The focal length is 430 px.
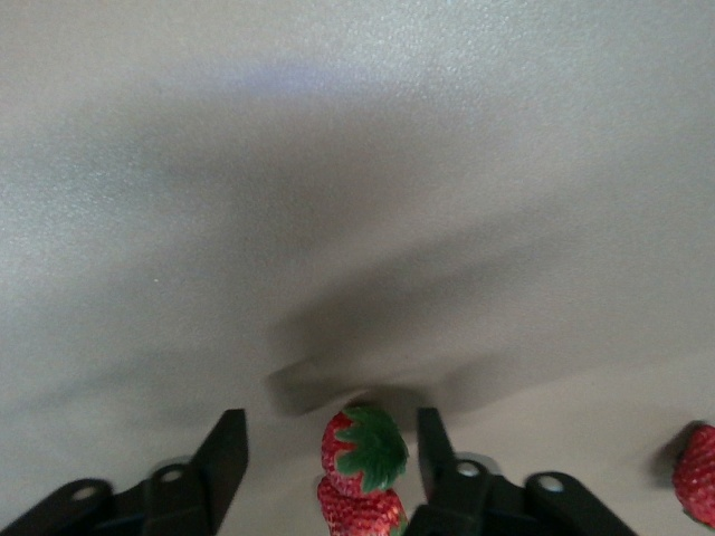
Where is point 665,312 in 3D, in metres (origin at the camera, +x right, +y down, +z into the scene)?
(0.108, 0.015, 0.151)

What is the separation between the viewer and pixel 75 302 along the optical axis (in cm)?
14.7

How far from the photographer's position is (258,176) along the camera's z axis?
13.1cm

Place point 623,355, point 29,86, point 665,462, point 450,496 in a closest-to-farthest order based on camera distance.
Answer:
point 450,496 → point 29,86 → point 623,355 → point 665,462

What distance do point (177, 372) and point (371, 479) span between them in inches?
3.14

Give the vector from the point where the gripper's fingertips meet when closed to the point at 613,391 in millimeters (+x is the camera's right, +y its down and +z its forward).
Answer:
(108, -13, 1)

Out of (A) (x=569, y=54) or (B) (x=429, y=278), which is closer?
(A) (x=569, y=54)

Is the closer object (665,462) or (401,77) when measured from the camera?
(401,77)

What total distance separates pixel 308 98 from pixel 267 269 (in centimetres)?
5.5

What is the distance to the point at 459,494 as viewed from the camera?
102 millimetres

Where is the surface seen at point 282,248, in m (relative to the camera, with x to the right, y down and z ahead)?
(-0.025, -0.007, 0.140)

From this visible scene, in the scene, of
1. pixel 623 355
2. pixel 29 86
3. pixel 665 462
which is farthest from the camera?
pixel 665 462

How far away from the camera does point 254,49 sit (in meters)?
0.118

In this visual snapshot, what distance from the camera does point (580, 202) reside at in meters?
0.136

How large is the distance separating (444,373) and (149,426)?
116 mm

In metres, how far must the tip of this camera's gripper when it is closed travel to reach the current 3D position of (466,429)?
0.053

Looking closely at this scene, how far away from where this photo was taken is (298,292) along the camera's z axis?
0.480 feet

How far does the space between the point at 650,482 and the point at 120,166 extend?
23.8 centimetres

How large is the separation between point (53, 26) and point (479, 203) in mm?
129

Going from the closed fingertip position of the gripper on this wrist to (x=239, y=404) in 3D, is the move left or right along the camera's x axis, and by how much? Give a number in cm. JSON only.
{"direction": "left", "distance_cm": 3.5}

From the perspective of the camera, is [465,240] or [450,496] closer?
[450,496]

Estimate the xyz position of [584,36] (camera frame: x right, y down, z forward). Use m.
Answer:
(0.062, -0.064, 0.118)

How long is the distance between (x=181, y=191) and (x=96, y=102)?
33 millimetres

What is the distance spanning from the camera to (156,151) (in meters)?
0.128

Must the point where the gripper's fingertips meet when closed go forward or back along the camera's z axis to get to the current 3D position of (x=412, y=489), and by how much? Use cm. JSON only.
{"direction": "forward", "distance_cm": 2.0}

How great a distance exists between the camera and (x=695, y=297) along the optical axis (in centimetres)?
14.9

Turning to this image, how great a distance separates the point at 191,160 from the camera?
5.08 inches
